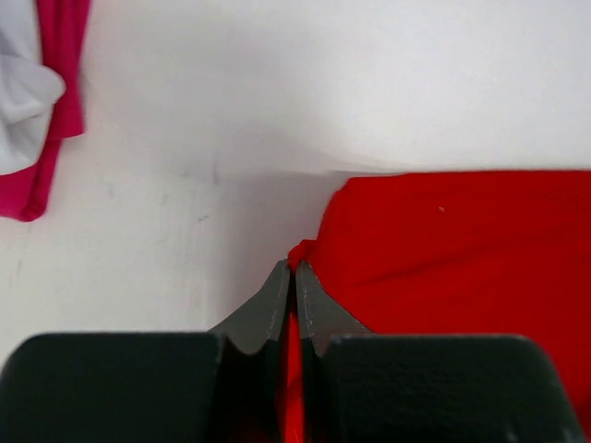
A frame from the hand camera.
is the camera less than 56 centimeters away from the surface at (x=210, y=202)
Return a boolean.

True

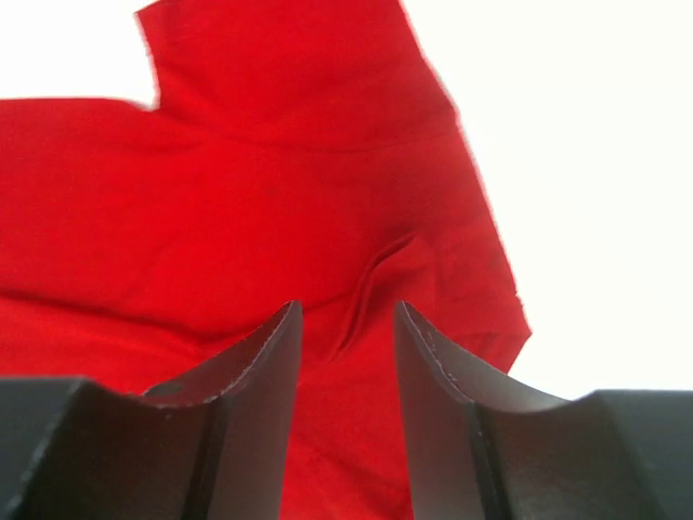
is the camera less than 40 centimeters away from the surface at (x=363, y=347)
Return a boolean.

True

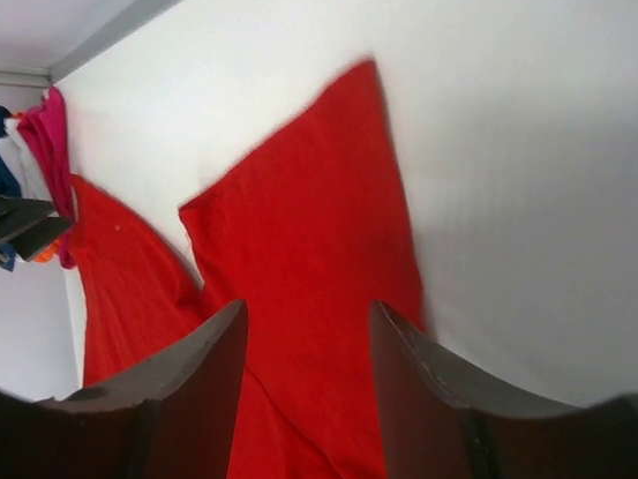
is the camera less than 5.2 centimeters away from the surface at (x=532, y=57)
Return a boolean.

False

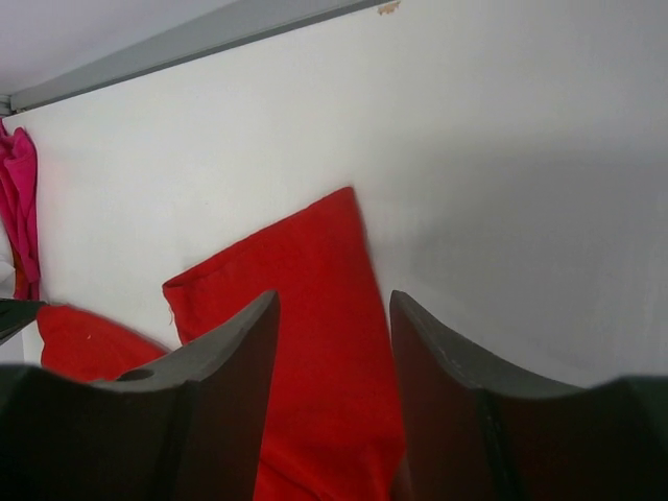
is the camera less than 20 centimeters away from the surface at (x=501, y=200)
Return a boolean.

True

